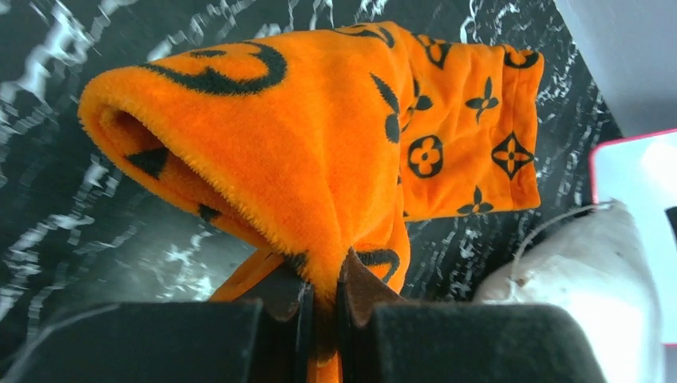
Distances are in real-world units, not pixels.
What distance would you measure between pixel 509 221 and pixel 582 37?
0.322 metres

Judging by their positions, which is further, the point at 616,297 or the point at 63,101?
the point at 616,297

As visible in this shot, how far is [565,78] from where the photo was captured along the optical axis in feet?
1.809

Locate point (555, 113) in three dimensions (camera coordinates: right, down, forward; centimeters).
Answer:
(34.3, -12.3, 54.8)

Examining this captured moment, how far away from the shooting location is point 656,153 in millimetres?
556

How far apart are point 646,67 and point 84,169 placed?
77.7 centimetres

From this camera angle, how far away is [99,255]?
0.260 meters

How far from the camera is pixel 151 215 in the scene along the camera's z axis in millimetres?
275

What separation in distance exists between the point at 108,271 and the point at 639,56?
2.528ft

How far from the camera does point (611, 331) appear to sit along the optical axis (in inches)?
15.50

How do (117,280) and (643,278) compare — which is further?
(643,278)

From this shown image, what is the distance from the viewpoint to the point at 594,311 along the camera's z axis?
0.393 meters

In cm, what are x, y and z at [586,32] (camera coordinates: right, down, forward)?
(39.3, -25.2, 55.0)

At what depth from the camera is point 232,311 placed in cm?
3.3

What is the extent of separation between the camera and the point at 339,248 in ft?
0.352

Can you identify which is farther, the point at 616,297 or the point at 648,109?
the point at 648,109

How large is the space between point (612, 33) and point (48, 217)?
0.748m

